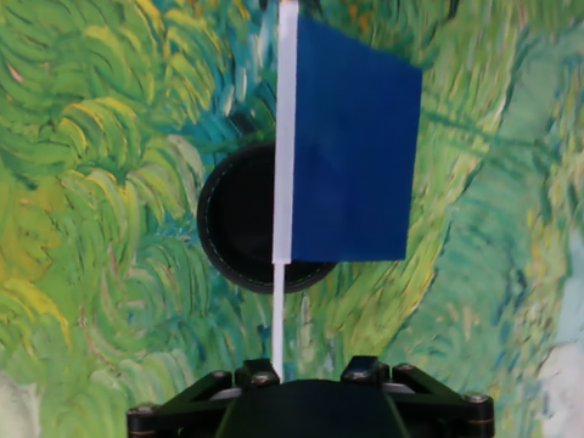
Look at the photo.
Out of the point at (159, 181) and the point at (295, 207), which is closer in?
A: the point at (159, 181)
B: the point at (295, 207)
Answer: B
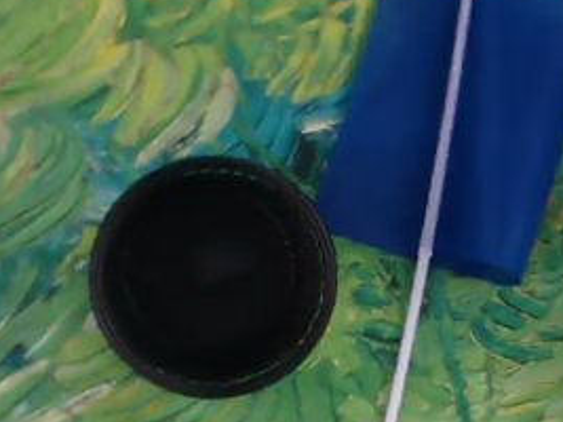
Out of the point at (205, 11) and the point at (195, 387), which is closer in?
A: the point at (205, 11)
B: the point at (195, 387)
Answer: B
